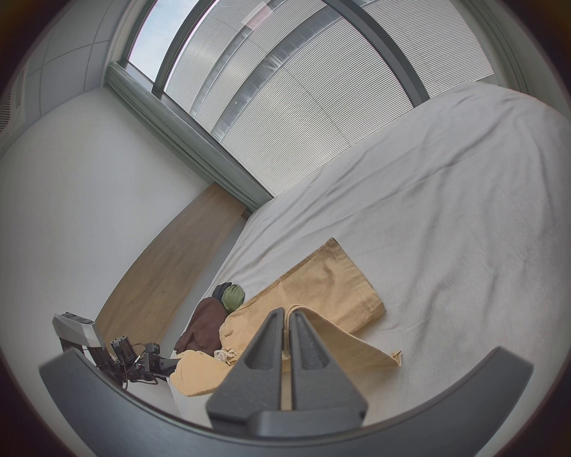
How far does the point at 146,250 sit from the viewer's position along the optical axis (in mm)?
768

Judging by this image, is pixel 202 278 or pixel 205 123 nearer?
pixel 202 278

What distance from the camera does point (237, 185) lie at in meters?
1.285

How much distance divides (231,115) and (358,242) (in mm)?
1303

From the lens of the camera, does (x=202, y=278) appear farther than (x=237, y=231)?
No

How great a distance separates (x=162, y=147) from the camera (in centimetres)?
112.0

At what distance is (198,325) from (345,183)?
0.803 metres

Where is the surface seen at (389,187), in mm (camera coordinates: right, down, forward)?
(293, -114, 374)

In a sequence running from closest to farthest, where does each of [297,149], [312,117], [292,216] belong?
[292,216] < [312,117] < [297,149]

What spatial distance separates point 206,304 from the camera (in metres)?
0.571

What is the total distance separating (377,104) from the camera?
2.400 feet

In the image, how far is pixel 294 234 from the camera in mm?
593

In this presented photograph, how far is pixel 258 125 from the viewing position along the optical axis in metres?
1.033

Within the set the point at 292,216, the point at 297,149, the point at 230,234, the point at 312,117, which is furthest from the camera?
the point at 230,234

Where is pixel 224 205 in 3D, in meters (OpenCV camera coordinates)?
(-0.539, -0.209, 1.310)

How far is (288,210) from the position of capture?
2.729 ft

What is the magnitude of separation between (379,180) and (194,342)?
0.844 m

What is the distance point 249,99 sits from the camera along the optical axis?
0.913 m

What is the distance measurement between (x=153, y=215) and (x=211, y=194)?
1.683 ft

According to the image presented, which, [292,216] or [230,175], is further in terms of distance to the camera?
[230,175]

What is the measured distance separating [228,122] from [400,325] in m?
1.492

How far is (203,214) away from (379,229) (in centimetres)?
120.5

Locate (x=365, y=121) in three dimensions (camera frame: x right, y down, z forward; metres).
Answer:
(0.533, -0.714, 0.826)
